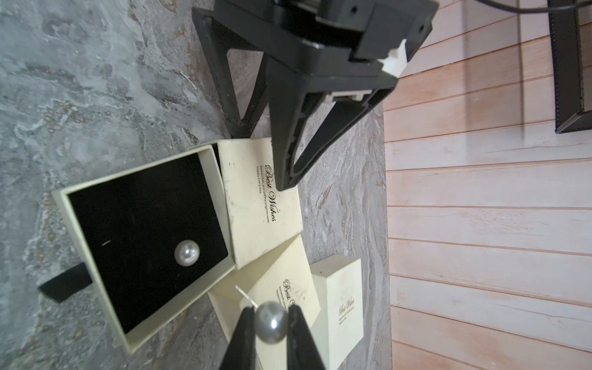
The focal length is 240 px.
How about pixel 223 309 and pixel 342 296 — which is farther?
pixel 342 296

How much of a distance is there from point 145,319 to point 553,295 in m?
0.603

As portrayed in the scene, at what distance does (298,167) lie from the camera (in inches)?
5.61

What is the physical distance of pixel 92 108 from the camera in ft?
0.390

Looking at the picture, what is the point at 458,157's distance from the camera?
1.686ft

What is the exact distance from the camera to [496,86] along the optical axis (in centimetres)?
48.8

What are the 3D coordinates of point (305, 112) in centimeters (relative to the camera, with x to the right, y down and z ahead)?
(0.3, -3.0, 10.7)

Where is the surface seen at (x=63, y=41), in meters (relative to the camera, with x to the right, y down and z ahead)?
(-0.118, -0.068, 0.110)

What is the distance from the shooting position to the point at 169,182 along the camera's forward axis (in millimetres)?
131

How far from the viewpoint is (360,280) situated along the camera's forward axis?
1.036 ft

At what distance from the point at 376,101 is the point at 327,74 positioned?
4.4cm

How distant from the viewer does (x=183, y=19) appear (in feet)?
0.545

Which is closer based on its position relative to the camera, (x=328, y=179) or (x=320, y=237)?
(x=320, y=237)

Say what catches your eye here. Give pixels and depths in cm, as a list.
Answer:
- open drawer (136, 172): 11.8 cm

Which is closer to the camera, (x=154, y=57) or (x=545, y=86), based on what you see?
(x=154, y=57)

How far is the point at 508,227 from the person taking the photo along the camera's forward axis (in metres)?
0.472

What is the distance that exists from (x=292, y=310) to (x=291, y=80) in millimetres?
83

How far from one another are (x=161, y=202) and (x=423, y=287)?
57.0cm
